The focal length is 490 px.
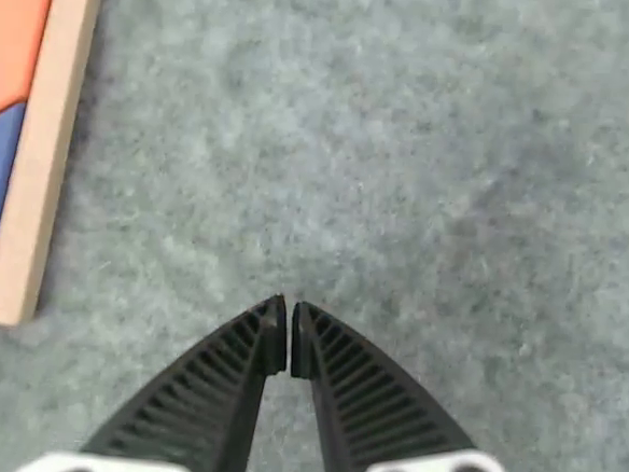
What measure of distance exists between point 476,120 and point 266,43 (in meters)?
0.072

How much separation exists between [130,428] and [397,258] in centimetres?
9.4

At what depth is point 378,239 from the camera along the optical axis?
0.501 ft

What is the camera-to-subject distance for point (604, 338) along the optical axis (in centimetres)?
15.8

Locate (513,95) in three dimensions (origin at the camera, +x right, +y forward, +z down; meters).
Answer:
(0.066, 0.163, -0.047)

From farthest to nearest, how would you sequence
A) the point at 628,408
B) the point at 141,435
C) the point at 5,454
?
1. the point at 628,408
2. the point at 5,454
3. the point at 141,435

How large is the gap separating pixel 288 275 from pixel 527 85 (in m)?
0.102

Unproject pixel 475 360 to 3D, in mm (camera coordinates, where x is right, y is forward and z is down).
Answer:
(49, 152, 38)

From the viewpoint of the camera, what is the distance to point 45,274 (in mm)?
138

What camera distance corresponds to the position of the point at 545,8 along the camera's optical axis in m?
0.167

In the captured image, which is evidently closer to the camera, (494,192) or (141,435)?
(141,435)

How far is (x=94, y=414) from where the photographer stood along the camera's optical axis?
13.6 cm

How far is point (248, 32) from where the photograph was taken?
0.153 metres

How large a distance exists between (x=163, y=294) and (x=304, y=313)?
4.8cm

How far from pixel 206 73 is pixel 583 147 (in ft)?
0.411

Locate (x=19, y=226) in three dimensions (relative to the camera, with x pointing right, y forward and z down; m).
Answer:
(-0.078, 0.130, -0.002)

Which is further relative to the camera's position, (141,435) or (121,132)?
(121,132)

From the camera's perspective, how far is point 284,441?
0.141 meters

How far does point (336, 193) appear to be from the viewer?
0.153m

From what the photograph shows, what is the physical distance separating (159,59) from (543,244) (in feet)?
0.440

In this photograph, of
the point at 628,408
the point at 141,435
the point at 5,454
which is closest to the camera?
the point at 141,435

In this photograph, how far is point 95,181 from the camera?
0.469 feet

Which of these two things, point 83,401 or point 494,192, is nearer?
point 83,401
